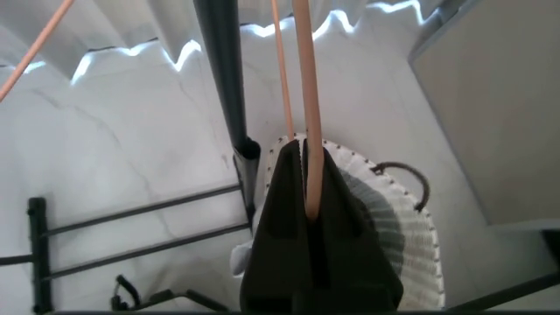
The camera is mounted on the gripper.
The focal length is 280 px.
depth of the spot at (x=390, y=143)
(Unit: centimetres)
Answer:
Maybe 118.3 cm.
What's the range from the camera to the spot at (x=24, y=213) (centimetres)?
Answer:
97.5 cm or so.
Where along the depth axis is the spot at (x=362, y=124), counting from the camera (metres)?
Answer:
Roughly 1.191 m.
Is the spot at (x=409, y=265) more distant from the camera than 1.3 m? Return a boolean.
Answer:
False
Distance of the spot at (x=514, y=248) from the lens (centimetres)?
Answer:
Around 111.0 cm.
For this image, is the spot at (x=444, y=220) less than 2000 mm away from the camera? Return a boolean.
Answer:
True
